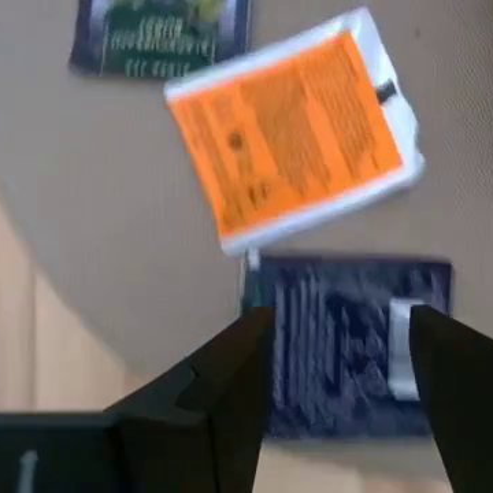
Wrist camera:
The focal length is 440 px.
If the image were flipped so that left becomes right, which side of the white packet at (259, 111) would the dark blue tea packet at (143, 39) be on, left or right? Right.
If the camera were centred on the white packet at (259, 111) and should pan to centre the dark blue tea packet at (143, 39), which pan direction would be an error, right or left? Right.
